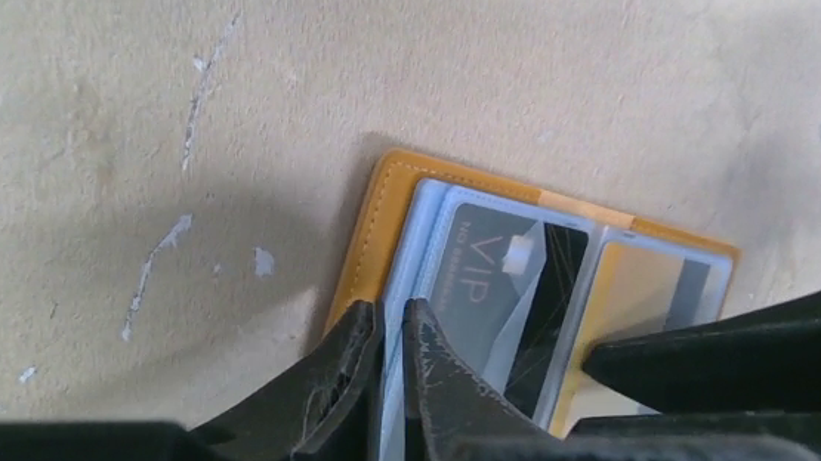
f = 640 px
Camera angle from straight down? 35 deg
